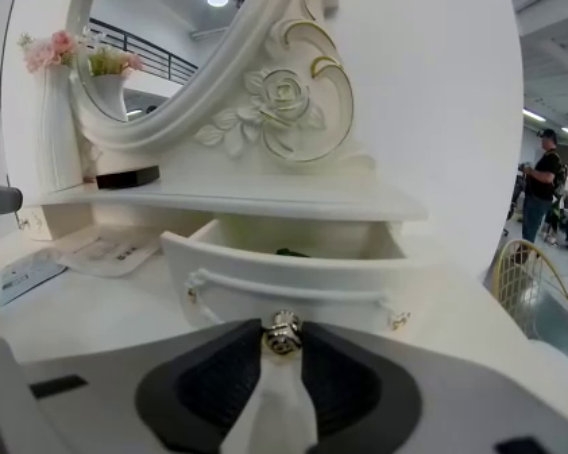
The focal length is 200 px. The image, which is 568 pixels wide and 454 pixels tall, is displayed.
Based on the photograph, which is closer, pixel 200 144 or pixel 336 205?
pixel 336 205

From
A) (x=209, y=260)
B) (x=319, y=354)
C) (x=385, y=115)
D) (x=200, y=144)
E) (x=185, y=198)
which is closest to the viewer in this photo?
(x=319, y=354)

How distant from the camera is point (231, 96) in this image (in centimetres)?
23.7

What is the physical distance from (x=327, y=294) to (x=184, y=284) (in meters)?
0.093

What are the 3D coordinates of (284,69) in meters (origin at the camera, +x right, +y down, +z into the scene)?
(-0.001, -0.189, 0.208)

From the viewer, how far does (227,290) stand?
0.385 ft

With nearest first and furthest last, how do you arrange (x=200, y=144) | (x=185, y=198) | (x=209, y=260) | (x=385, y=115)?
(x=209, y=260), (x=185, y=198), (x=385, y=115), (x=200, y=144)

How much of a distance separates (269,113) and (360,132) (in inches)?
4.50

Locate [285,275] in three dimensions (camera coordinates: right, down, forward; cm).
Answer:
(0.1, 2.6, 10.8)

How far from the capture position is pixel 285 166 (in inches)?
10.18

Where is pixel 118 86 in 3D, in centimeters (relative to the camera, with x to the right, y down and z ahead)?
(-37.9, -31.8, 33.2)

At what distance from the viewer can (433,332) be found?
0.428ft

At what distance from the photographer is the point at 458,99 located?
201 mm

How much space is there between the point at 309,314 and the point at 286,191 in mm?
99

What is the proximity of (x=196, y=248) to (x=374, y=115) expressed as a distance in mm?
248

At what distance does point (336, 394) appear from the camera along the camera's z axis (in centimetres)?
6.9

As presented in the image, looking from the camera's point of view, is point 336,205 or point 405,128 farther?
point 405,128

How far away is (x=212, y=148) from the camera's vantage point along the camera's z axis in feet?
0.885

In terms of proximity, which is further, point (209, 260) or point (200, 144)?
point (200, 144)

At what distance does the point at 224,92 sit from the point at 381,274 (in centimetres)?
27.2

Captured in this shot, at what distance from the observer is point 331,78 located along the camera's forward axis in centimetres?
20.5

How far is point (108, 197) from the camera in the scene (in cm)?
18.9

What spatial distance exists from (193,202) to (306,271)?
107mm
